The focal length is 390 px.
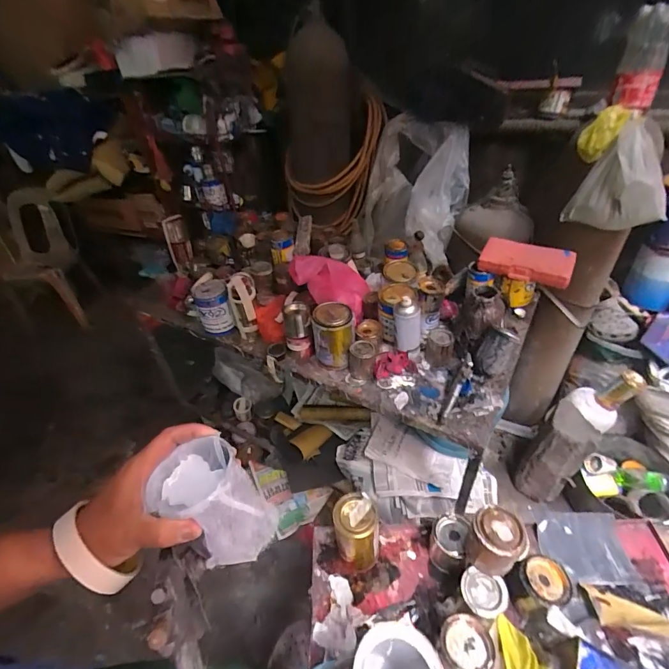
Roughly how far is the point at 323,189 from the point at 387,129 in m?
0.32

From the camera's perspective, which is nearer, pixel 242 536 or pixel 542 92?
pixel 242 536

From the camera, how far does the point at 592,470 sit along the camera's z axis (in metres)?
1.42

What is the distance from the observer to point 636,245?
1.26 meters

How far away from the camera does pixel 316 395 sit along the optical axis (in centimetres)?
151.0

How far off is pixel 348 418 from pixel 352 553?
0.81 m

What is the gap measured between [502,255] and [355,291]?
0.41 m

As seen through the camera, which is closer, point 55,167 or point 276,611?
point 276,611

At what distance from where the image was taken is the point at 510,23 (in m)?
1.06

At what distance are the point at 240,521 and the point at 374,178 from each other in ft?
4.66

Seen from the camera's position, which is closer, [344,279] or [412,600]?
[412,600]

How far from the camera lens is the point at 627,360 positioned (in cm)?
131.2

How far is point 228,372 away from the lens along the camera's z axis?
1.62 metres

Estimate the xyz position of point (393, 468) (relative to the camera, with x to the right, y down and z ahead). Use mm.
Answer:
(188, 429, 1237)

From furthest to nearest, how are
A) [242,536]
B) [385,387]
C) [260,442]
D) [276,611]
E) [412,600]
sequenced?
[260,442], [276,611], [385,387], [412,600], [242,536]

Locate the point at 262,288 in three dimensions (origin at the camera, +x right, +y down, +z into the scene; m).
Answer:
(-0.224, -0.143, 1.196)

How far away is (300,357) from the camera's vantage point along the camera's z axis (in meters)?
1.05

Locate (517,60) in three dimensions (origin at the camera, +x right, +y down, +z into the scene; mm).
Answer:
(547, -819, 1159)

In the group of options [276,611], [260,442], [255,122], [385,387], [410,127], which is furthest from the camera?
[255,122]

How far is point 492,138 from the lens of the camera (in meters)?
1.30

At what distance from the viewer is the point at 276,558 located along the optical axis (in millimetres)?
1305

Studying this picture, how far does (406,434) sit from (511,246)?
69.3 cm

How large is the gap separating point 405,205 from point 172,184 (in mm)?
1219
